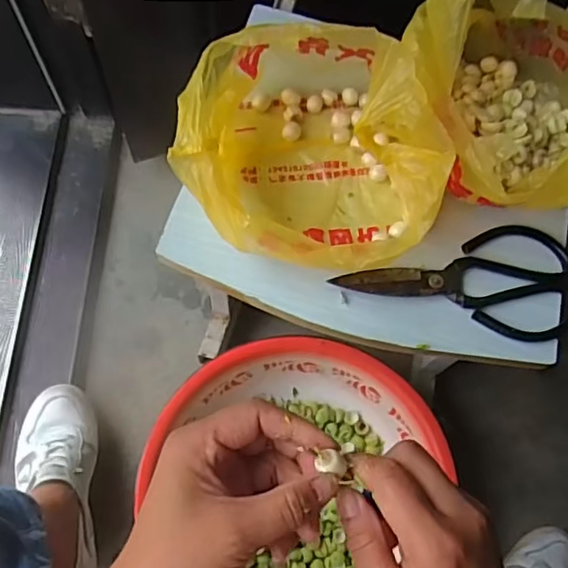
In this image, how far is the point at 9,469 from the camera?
73.9 centimetres

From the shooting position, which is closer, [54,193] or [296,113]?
[296,113]

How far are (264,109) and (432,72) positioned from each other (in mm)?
155

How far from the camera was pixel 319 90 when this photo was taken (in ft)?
1.784

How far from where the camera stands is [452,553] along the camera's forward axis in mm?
269

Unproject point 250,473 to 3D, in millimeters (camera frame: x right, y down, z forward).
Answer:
(-18, 102, 313)

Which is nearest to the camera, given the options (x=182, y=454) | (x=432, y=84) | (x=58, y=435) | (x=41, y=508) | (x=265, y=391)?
(x=182, y=454)

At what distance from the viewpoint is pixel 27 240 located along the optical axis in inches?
33.19

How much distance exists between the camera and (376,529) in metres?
0.296

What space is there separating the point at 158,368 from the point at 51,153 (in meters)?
0.375

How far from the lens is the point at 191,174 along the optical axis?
421 mm

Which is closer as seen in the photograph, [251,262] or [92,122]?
[251,262]

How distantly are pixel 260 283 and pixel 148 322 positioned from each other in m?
0.410

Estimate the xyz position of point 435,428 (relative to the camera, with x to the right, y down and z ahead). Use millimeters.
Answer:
(180, 173, 698)

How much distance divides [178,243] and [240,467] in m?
0.227

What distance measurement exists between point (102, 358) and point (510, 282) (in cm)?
56.4

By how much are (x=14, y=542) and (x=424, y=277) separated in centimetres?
42.0

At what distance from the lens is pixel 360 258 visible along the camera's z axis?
453 mm

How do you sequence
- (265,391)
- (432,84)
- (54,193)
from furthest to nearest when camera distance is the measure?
1. (54,193)
2. (265,391)
3. (432,84)

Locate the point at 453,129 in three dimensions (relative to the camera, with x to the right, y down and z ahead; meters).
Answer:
(0.133, -0.121, 0.459)

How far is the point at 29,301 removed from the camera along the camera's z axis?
0.814 meters

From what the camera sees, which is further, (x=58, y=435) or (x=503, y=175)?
(x=58, y=435)

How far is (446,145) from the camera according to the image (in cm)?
41.7
